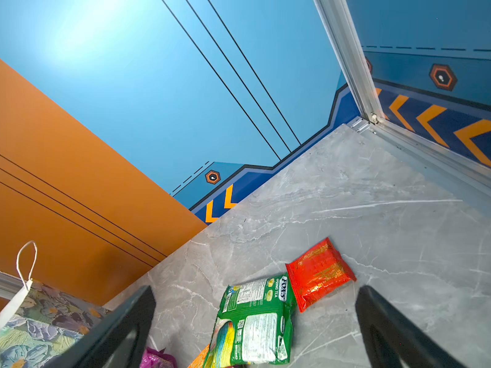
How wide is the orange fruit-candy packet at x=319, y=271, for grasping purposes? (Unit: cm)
The orange fruit-candy packet at x=319, y=271: about 9.6 centimeters.

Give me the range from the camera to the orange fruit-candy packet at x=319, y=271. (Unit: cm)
About 33.7 centimeters from the camera.

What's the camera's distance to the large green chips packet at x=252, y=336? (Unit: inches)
The depth is 12.7 inches.

